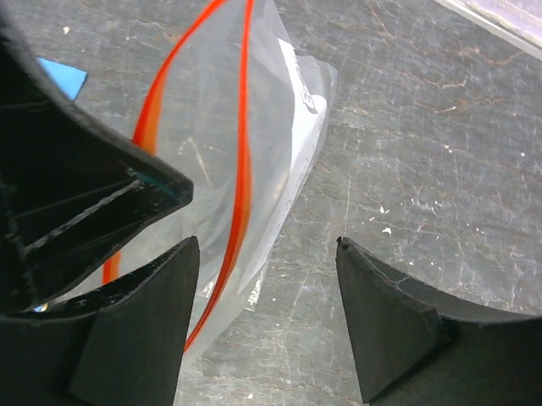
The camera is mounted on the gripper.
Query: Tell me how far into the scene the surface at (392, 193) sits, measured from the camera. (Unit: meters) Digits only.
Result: 0.397
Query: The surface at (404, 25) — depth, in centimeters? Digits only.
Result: 45.7
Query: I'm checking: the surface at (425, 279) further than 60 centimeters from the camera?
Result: no
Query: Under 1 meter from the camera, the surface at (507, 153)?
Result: yes
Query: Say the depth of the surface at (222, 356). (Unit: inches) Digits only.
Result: 13.0
